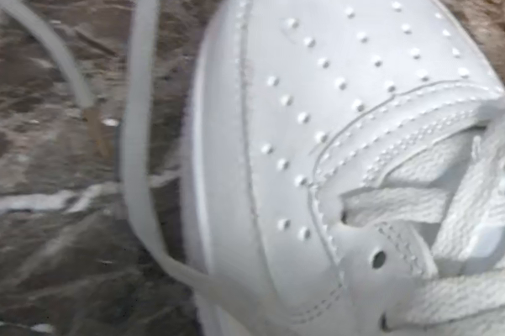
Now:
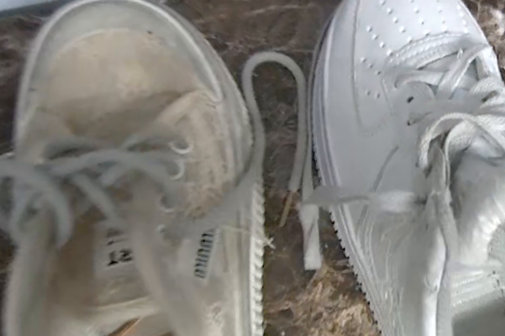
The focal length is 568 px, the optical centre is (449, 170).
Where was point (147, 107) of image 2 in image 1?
out of view
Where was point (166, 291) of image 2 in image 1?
out of view
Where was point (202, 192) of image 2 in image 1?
out of view
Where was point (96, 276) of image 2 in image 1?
out of view
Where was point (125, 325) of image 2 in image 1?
out of view
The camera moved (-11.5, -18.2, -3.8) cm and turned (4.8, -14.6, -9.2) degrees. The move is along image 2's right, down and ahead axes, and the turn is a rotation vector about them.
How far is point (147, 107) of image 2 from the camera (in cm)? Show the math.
In image 1: out of view, so can't triangulate
Estimated depth: about 25.9 cm
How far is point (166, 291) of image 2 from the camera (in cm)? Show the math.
In image 1: out of view, so can't triangulate
Estimated depth: about 19.2 cm
